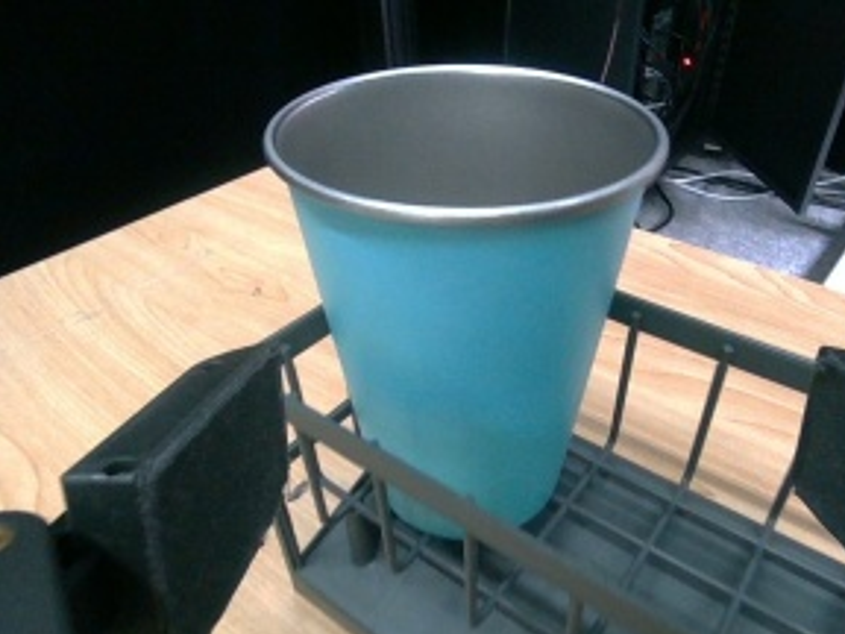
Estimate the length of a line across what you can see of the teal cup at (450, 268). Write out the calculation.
True span: about 6.8 cm
Endpoints: (301, 219), (602, 319)
Span in pixels = sqrt((602 - 301)^2 + (319 - 219)^2) = 317 px
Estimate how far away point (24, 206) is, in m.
0.995
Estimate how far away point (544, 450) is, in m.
0.166
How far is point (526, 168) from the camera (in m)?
0.177
